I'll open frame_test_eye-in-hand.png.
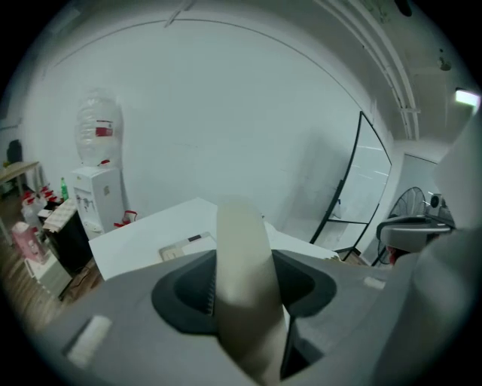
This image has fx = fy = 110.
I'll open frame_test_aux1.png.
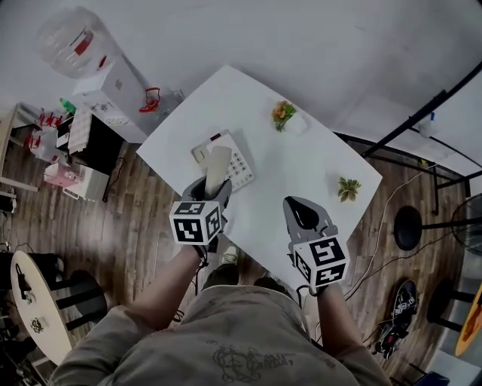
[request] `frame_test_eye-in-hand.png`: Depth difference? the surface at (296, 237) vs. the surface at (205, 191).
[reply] 36.7 cm
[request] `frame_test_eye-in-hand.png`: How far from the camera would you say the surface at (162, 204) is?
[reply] 75.7 cm
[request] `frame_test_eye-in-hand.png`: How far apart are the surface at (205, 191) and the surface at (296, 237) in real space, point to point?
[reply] 107.3 cm
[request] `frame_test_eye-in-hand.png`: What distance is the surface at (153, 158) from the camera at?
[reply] 63.4 cm
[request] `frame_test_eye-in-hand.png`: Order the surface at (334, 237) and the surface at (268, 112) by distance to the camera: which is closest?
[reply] The surface at (268, 112)
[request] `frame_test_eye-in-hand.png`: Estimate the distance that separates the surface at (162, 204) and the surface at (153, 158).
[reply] 34.2 cm
